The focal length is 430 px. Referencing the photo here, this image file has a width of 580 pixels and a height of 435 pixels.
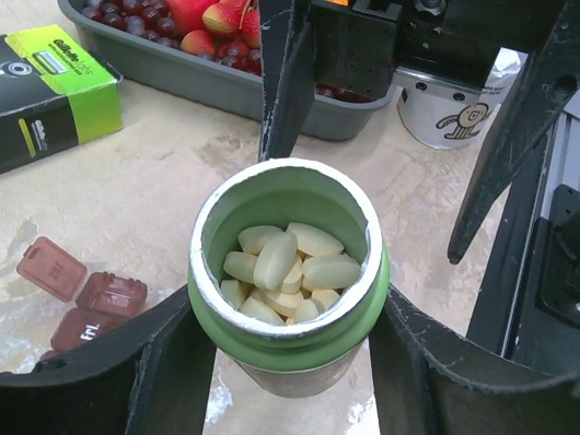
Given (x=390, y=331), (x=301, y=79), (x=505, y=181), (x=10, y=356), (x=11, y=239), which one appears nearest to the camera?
(x=390, y=331)

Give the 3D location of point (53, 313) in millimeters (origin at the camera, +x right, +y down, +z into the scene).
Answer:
(-158, 64, 294)

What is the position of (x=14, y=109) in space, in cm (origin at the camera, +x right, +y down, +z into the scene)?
(-20.4, -8.0, 32.7)

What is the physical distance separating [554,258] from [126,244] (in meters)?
0.40

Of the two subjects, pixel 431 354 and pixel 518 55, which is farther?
pixel 518 55

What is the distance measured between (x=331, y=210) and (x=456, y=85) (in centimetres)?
13.5

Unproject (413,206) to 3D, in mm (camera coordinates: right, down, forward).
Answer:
(127, -12, 431)

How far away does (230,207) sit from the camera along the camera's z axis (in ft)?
0.36

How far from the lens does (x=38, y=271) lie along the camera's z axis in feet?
0.87

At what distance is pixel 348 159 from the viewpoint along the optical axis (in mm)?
455

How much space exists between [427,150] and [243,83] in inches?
9.01

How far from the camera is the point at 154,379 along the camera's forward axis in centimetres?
8.7

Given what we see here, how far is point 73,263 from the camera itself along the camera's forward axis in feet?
0.94

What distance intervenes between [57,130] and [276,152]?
248 mm

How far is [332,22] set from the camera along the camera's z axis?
197 millimetres

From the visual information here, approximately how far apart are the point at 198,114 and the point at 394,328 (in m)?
0.39

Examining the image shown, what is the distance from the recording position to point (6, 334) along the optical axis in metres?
0.28

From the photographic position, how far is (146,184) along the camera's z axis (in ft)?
1.24

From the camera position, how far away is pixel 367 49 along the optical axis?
20.2cm

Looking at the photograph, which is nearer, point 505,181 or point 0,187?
point 505,181

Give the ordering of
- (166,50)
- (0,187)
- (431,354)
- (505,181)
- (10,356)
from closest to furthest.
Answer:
(431,354) < (505,181) < (10,356) < (0,187) < (166,50)

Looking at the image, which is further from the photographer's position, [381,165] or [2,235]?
[381,165]

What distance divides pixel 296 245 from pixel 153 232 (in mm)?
251
